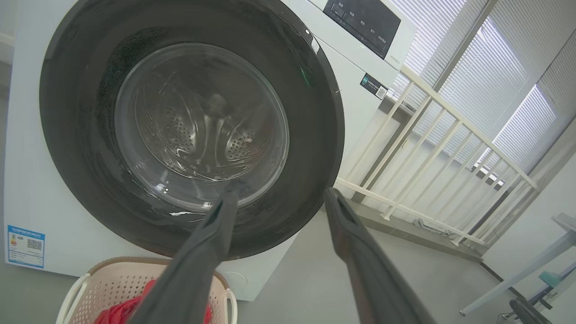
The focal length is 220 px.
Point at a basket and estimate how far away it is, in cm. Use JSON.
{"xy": [113, 282], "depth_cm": 46.1}
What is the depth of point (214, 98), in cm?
41.2
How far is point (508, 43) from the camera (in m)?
1.55
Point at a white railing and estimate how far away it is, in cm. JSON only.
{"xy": [426, 197], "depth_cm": 198.8}
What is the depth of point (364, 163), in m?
1.78
